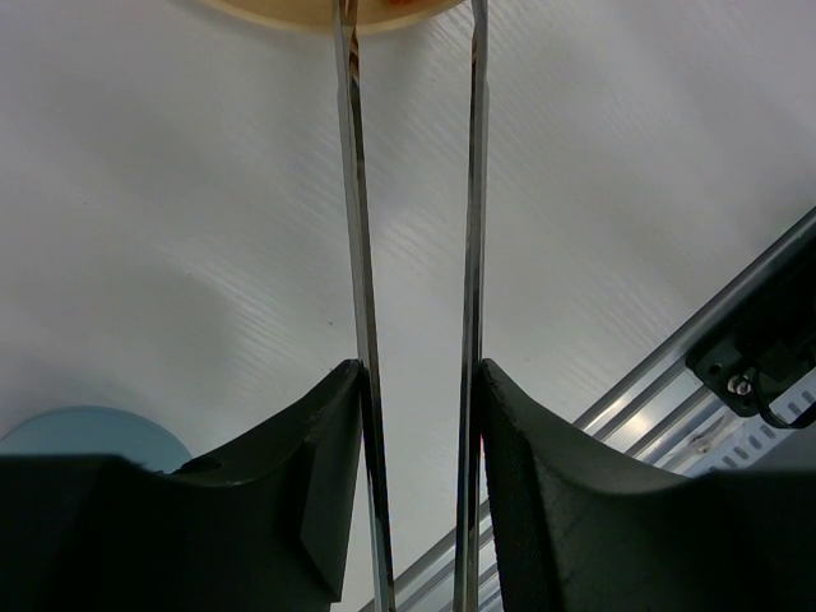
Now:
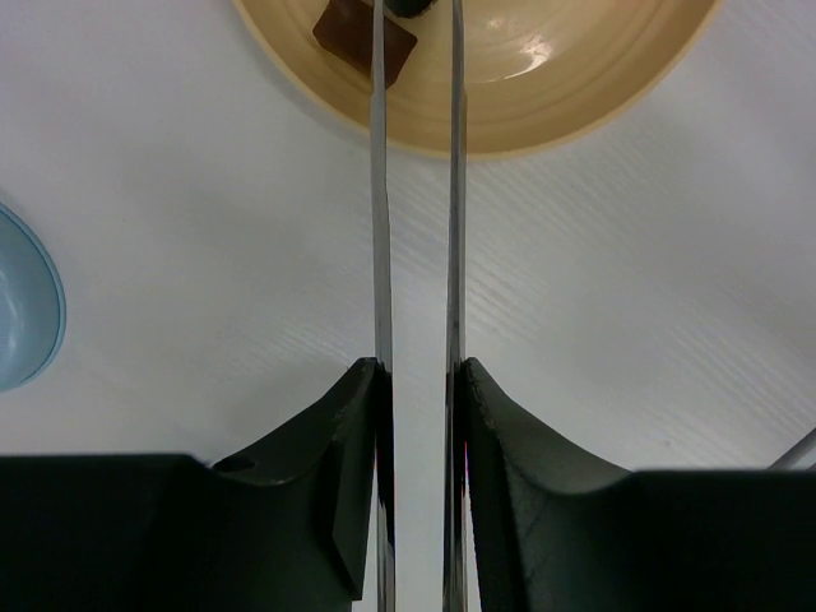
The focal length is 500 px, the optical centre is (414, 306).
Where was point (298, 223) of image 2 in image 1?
[119, 101]
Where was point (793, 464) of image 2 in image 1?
[641, 377]
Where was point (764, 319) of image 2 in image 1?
[622, 235]
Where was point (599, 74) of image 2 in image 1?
out of view
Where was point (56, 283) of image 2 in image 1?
out of view
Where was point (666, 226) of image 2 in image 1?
[530, 132]
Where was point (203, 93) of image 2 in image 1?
out of view
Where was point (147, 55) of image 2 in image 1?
out of view
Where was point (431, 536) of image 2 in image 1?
hidden
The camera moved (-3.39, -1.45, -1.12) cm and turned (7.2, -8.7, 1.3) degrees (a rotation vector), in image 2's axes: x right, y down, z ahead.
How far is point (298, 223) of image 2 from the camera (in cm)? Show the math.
In image 1: (119, 101)
Lens distortion: small
Corrected for the turn = (119, 101) rotated by (-7.2, 8.7, -1.3) degrees = (219, 188)
Disparity in x = 219 − 298 = -79 px
Pixels from centre = 219 − 414 = -195 px
Depth = (focal length × move right − pixels from centre × move ahead) ÷ disparity = (500 × (-3.39) − (-195) × (-1.12)) ÷ (-79) = (-1695 − 218.4) ÷ (-79) = -1913.4 ÷ (-79) = 24.2 cm
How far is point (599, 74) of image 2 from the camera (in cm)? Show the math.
In image 1: out of view, so can't triangulate
Depth ≈ 20.6 cm
